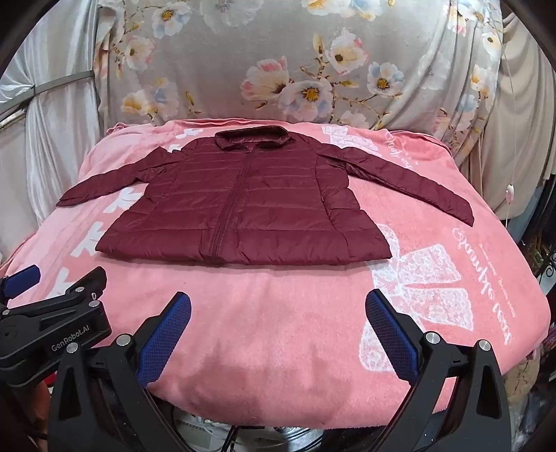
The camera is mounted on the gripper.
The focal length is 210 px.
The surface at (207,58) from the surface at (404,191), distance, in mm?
768 mm.
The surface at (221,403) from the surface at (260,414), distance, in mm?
43 mm.
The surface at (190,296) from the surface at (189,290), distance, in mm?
10 mm.
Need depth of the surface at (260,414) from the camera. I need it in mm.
163 mm.
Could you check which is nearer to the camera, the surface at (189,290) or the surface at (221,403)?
The surface at (221,403).
